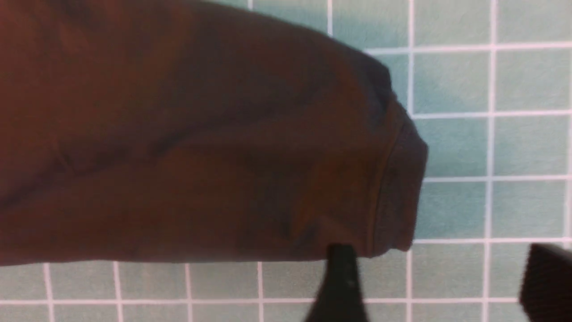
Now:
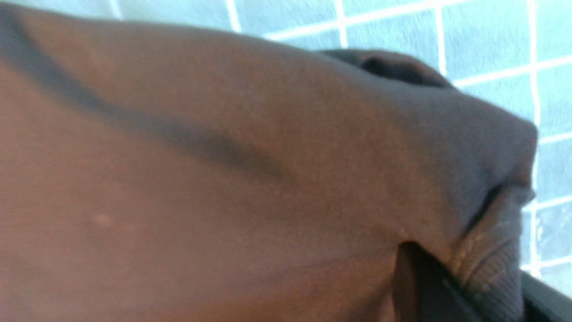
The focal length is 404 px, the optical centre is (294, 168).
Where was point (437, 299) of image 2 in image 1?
on the gripper
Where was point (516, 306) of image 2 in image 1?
on the gripper
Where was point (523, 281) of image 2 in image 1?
on the gripper
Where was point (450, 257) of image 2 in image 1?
on the gripper
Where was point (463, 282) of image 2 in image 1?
on the gripper
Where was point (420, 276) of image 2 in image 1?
on the gripper
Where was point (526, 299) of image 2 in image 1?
on the gripper
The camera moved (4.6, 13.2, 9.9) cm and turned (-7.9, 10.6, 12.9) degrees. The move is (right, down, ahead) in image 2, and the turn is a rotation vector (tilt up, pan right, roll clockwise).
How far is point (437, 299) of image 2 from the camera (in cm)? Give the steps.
Same point in image 1: it moves with the camera, so can't triangulate
Depth ≈ 8.3 cm
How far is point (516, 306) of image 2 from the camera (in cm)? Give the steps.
Same point in image 1: it moves with the camera, so can't triangulate
Depth ≈ 7.9 cm
